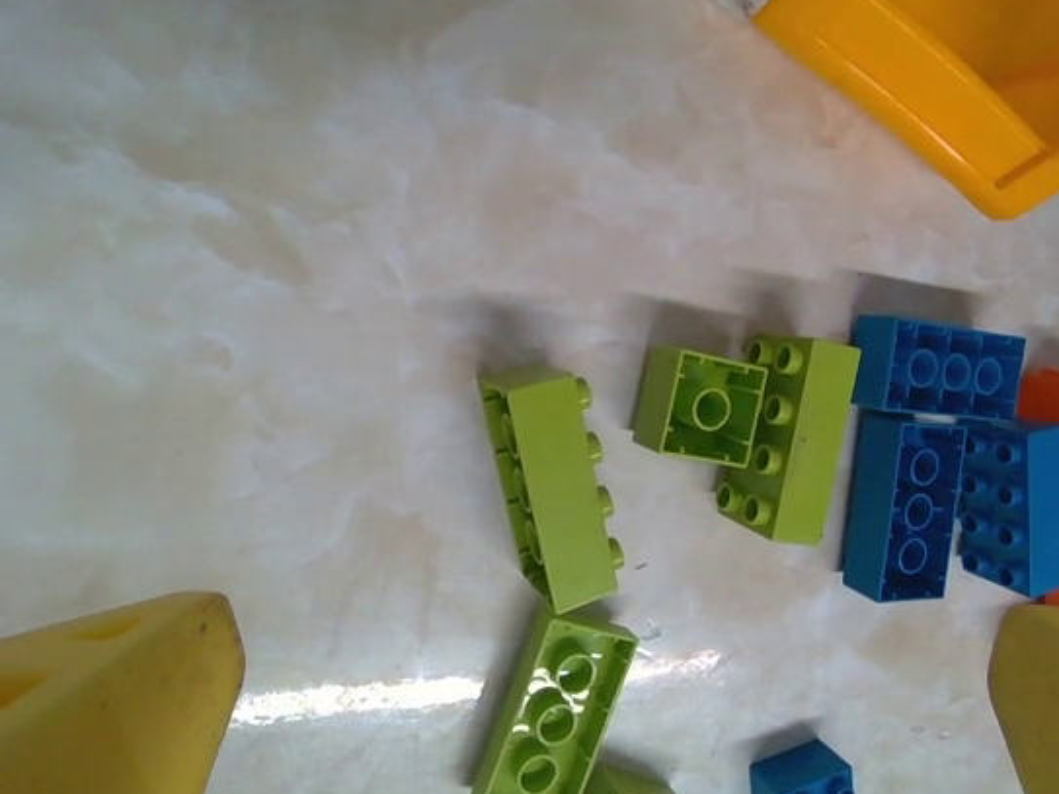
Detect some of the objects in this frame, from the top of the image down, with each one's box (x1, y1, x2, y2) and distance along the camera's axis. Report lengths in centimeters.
1. blue toy brick: [852, 316, 1026, 419]; 26.1 cm
2. green toy brick: [716, 336, 860, 544]; 23.4 cm
3. green toy brick: [634, 345, 766, 466]; 22.9 cm
4. green toy brick: [480, 367, 624, 613]; 20.3 cm
5. blue toy brick: [844, 414, 965, 601]; 27.5 cm

